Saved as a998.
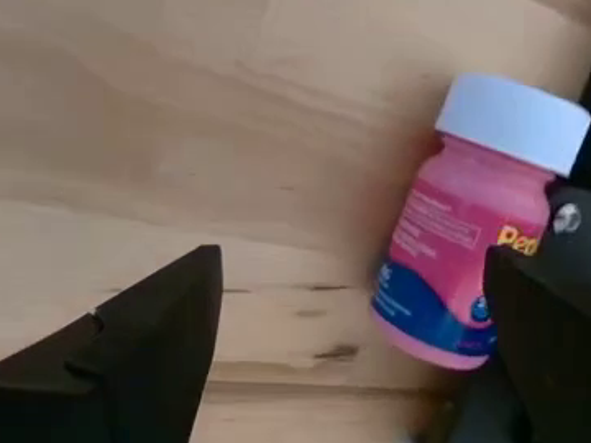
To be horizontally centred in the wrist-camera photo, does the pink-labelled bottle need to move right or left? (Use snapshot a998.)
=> Left
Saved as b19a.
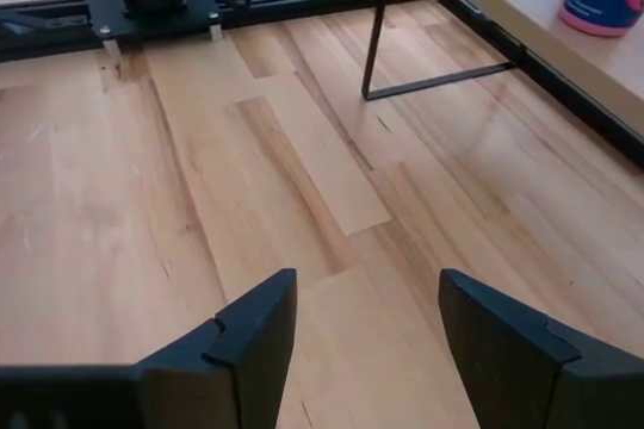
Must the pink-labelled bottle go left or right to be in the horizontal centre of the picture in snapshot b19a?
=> Left
